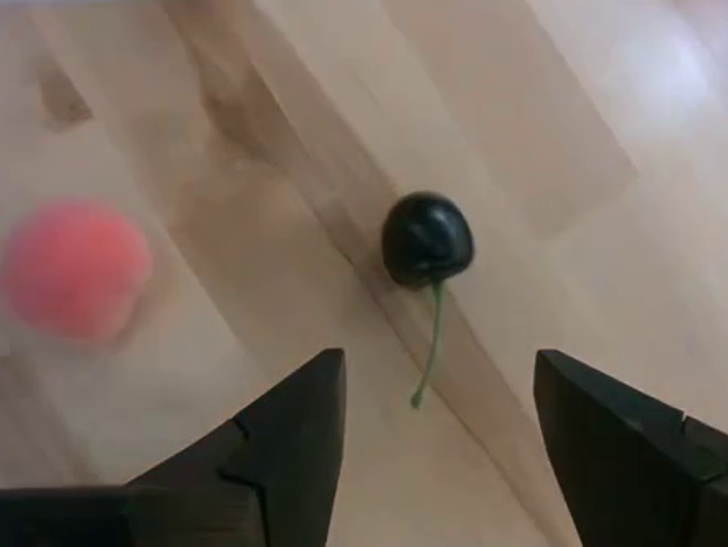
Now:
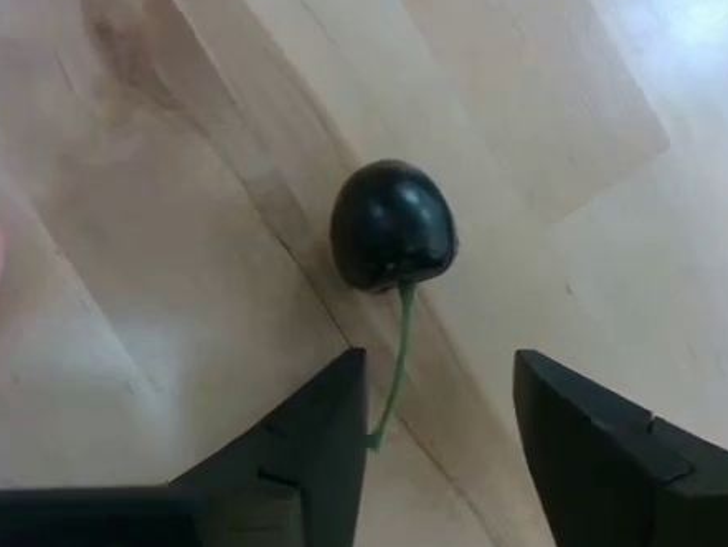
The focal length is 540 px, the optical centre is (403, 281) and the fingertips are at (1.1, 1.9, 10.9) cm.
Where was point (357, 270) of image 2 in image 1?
[402, 270]
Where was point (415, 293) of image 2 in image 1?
[443, 288]
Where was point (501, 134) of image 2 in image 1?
[506, 171]
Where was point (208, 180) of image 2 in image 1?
[289, 209]
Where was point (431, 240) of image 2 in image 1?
[456, 248]
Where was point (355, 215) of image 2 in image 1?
[399, 231]
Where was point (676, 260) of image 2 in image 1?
[651, 266]
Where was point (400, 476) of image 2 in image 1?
[431, 435]
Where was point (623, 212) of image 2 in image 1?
[605, 229]
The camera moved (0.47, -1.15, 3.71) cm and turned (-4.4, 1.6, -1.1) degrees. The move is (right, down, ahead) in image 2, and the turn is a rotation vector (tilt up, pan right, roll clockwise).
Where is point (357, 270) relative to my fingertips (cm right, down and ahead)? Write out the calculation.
Match in image 1: (402, 270)
Lens distortion: small
With the camera's turn undone = (402, 270) rotated by (4.4, -1.6, 1.1) degrees = (387, 228)
Parallax in y = 228 - 270 = -42 px
Pixels from centre = 228 - 281 = -53 px
Depth = (focal length * move down - pixels from centre * move ahead) / parallax = (540 * (-1.15) - (-53) * 3.71) / (-42) = (-621 - (-196.63)) / (-42) = -424.37 / (-42) = 10.1 cm
Right of the camera = (x - centre x) * depth / focal length = (357 - 403) * 10.1 / 540 = -0.9 cm
Down from the camera = (y - centre y) * depth / focal length = (270 - 281) * 10.1 / 540 = -0.2 cm
Offset = (right, down, depth) - fingertips = (-0.9, -0.2, 10.1) - (1.1, 1.9, 10.9) = (-2.0, -2.1, -0.8) cm
Is that point where the fingertips would close? no
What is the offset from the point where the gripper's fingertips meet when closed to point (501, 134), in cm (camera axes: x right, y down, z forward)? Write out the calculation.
Match in image 1: (506, 171)
Lens distortion: small
With the camera's turn undone = (506, 171) rotated by (4.4, -1.6, 1.1) degrees = (495, 130)
Parallax in x = 495 - 501 = -6 px, too small to triangulate
Depth ≈ 12.7 cm
Right of the camera = (x - centre x) * depth / focal length = (501 - 403) * 12.7 / 540 = 2.3 cm
Down from the camera = (y - centre y) * depth / focal length = (134 - 281) * 12.7 / 540 = -3.5 cm
Offset = (right, down, depth) - fingertips = (2.3, -3.5, 12.7) - (1.1, 1.9, 10.9) = (1.2, -5.4, 1.8) cm
Is that point where the fingertips would close? no
